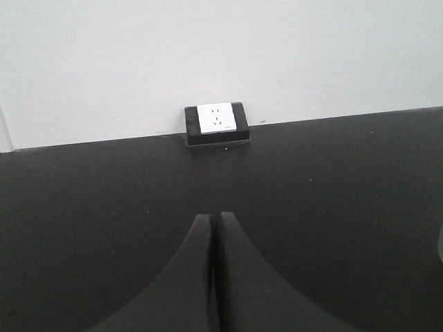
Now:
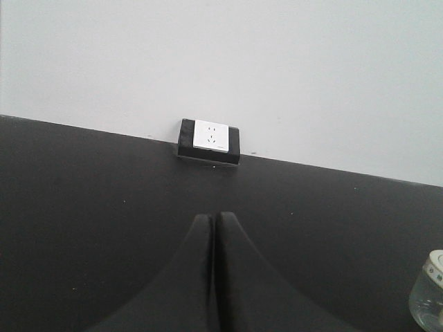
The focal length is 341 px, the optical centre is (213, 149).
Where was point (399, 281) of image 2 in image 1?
[426, 226]
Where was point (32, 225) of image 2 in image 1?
[69, 258]
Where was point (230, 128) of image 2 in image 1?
[233, 104]
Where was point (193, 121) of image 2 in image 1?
[195, 107]
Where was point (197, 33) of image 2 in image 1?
[175, 19]
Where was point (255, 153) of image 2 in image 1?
[264, 122]
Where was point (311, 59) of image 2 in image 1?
[297, 12]
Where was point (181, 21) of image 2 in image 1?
[156, 12]
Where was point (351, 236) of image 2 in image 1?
[372, 188]
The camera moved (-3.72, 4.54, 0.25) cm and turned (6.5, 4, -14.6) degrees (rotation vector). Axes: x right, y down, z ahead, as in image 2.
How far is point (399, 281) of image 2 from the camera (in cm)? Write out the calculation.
Same point in image 1: (426, 226)
Lens distortion: small
Corrected for the turn = (426, 226) rotated by (-6.5, -4, 14.6) degrees = (372, 313)
Shift in y = 313 - 281 = 32 px
Pixels from centre = 313 - 149 = 164 px
Depth = (focal length * move down - pixels from centre * move ahead) / shift = (341 * 4.54 - 164 * 0.25) / 32 = (1548.14 - 41) / 32 = 1507.14 / 32 = 47.1 cm
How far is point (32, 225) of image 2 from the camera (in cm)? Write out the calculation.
Same point in image 1: (69, 258)
Lens distortion: small
Corrected for the turn = (69, 258) rotated by (-6.5, -4, 14.6) degrees = (4, 260)
Shift in y = 260 - 225 = 35 px
Pixels from centre = 260 - 149 = 111 px
Depth = (focal length * move down - pixels from centre * move ahead) / shift = (341 * 4.54 - 111 * 0.25) / 35 = (1548.14 - 27.75) / 35 = 1520.39 / 35 = 43.4 cm
